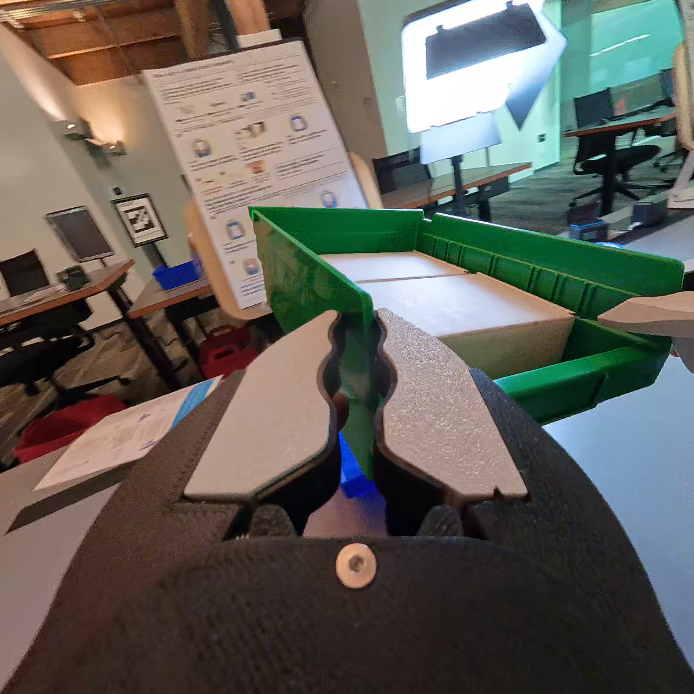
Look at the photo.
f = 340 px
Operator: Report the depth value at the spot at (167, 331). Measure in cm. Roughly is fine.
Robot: 351cm
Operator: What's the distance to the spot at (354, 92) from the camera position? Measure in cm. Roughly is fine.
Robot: 456cm
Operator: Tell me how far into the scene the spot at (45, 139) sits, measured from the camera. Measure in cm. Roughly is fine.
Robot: 348cm
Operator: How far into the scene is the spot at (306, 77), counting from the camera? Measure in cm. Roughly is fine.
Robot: 61cm
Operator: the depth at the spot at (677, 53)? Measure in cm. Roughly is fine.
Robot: 70cm
